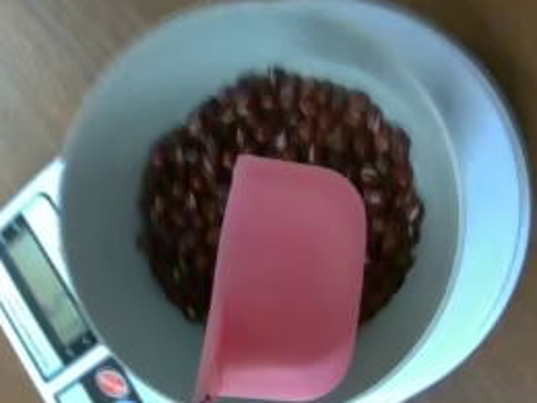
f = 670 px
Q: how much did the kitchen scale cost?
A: Can't tell from the photo
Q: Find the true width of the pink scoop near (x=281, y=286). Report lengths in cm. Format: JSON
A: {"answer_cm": 2.8}
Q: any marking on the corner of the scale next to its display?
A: Yes, there's a red oval mark on a dark patch near the display.
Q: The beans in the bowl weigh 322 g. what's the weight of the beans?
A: 322 g
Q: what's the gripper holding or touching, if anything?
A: Looks like a pink spatula or scoop
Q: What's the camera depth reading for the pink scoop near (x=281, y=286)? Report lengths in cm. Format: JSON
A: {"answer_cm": 11.9}
